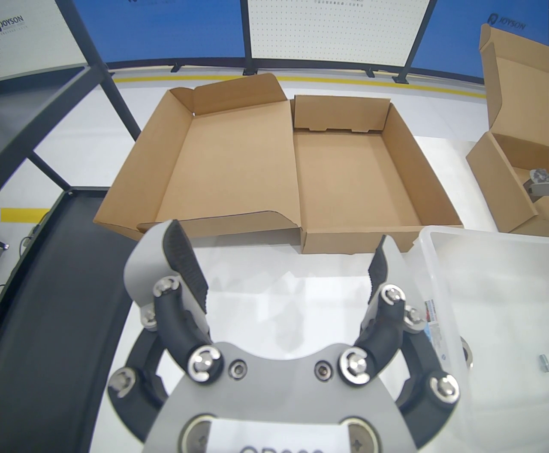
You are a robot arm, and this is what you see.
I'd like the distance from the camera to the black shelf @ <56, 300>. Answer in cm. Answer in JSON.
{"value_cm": 27.6}
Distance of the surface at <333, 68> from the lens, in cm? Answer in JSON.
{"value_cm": 156.9}
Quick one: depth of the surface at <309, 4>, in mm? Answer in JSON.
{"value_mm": 1266}
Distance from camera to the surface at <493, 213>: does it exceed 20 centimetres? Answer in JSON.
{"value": true}
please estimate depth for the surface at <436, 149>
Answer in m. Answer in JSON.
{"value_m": 0.432}
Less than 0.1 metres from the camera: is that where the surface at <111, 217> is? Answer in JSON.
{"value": false}
